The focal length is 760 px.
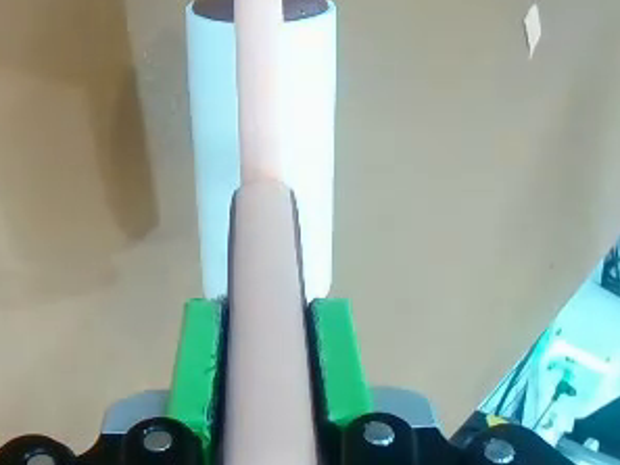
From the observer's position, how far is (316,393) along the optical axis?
12.8 centimetres

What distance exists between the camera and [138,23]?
24.8cm

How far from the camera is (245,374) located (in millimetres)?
125

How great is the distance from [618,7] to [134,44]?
0.51 m

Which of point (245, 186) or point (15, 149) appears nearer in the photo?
point (245, 186)

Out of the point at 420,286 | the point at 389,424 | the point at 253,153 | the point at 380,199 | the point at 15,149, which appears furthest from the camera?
the point at 420,286

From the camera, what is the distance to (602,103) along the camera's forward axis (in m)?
0.63

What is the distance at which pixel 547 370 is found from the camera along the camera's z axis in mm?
958

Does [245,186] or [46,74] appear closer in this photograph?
[245,186]

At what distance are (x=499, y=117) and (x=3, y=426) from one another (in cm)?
35.6

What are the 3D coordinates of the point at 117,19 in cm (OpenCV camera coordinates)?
(-6.4, -7.1, 24.1)

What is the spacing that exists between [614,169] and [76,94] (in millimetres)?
614

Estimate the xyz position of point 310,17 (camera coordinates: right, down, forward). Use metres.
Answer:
(0.000, -0.050, 0.171)

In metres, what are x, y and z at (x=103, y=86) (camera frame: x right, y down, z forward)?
(-0.070, -0.049, 0.245)

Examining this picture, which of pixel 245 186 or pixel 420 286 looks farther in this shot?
pixel 420 286

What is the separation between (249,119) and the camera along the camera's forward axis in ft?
0.53

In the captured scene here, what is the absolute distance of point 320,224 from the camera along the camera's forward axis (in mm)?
198

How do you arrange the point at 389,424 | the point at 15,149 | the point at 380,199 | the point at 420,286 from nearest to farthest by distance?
the point at 389,424, the point at 15,149, the point at 380,199, the point at 420,286

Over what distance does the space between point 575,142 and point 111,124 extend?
18.02 inches

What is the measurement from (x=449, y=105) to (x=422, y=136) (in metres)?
0.03

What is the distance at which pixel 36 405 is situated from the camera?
0.867ft

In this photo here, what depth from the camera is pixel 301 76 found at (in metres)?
0.17

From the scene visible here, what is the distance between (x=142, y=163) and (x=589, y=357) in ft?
2.64
